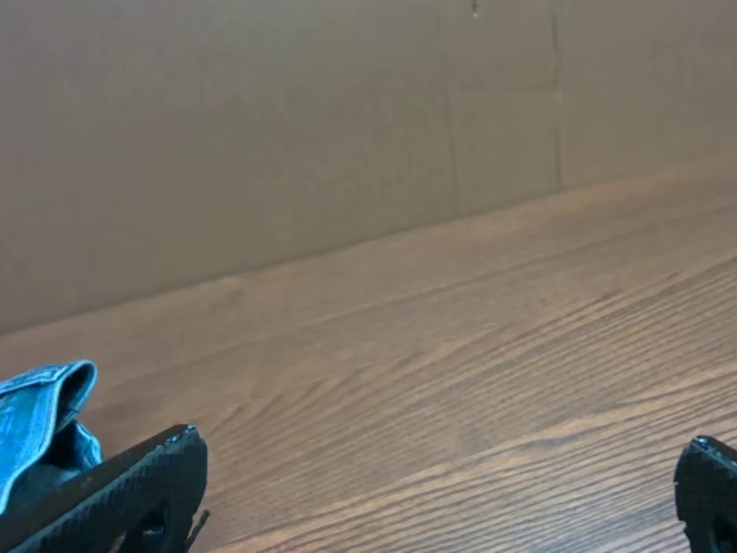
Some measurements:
[request] Is the fingertip distance to the bright blue cloth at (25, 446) shorter than 8 inches? Return a boolean.
[reply] false
